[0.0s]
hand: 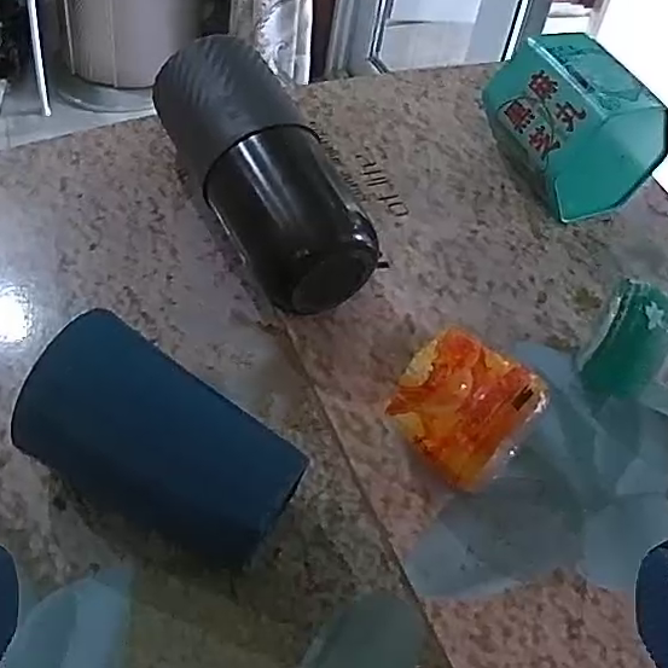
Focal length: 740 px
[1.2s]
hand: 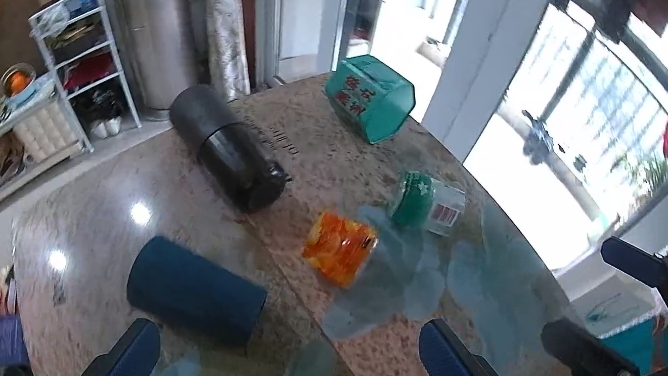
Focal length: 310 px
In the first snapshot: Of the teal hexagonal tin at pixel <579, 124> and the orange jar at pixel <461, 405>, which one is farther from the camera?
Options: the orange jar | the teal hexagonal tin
the teal hexagonal tin
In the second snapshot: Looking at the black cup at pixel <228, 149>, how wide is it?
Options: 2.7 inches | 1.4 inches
2.7 inches
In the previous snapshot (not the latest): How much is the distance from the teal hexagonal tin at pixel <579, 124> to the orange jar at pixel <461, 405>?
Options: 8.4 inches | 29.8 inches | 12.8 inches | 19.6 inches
8.4 inches
